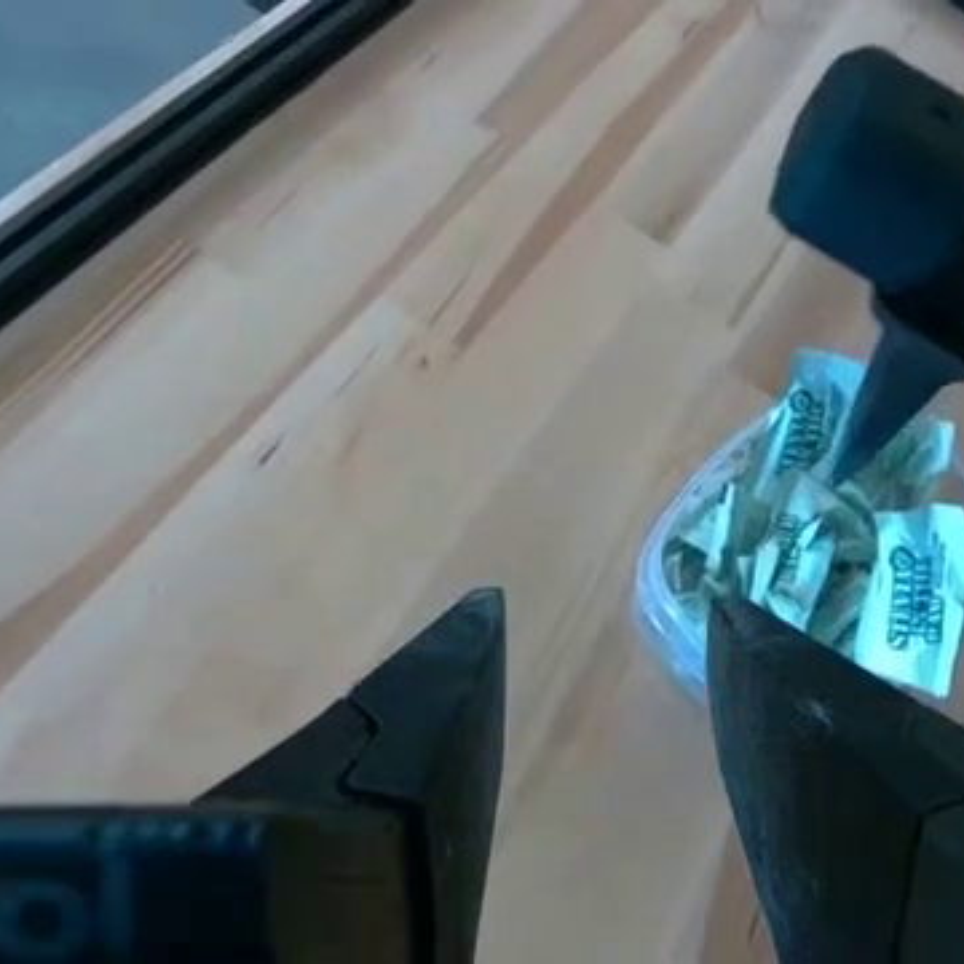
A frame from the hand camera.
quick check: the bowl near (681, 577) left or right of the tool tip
right
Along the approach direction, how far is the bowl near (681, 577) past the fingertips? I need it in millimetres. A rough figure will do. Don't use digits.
one hundred sixty-eight millimetres
